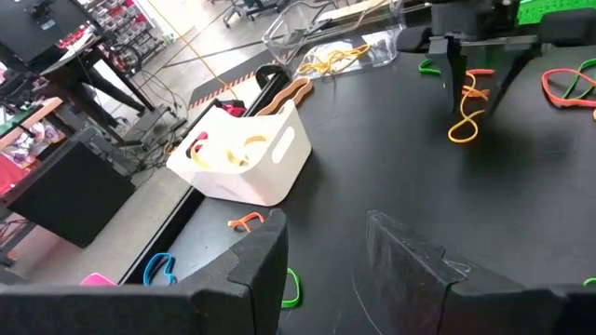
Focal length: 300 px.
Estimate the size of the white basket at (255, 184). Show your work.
Actual size ≈ 15.9 cm
Edges: (213, 196), (274, 114)
Size in the image = √((274 - 213)² + (196 - 114)²) = 102 px
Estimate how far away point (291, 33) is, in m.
0.67
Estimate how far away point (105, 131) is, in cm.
304.6
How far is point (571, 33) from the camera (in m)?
0.26
